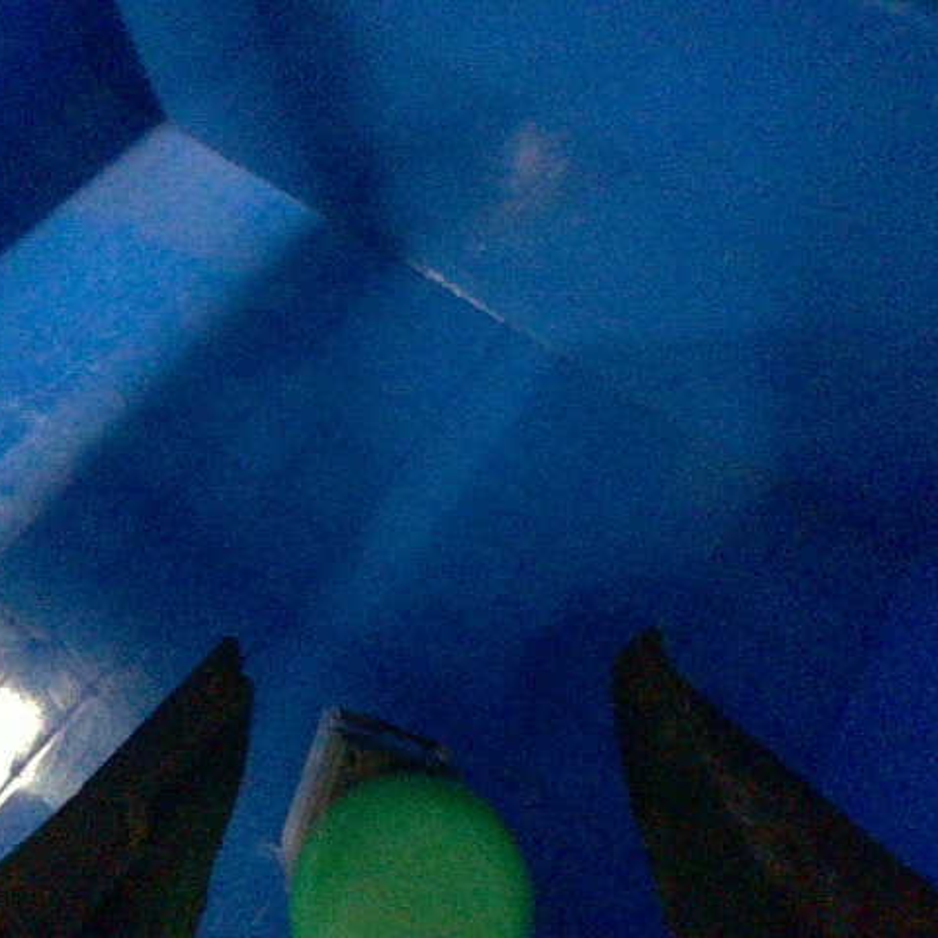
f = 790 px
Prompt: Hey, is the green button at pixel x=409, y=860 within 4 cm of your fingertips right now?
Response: Yes

